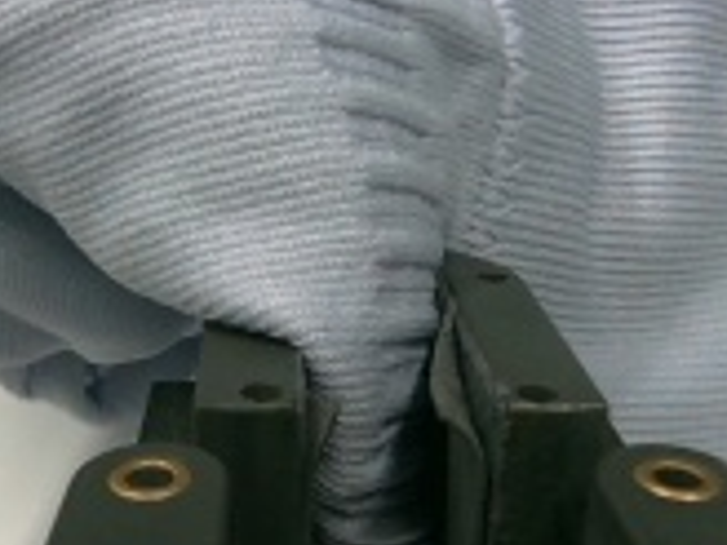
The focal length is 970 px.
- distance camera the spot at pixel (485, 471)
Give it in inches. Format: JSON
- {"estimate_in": 3.2}
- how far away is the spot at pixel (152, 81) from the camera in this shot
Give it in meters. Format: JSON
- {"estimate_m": 0.092}
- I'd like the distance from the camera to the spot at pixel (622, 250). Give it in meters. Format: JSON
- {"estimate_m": 0.130}
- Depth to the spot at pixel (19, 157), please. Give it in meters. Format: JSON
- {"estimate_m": 0.098}
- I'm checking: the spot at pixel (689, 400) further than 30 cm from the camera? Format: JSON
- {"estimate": false}
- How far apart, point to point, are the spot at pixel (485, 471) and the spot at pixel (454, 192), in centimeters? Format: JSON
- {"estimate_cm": 3.9}
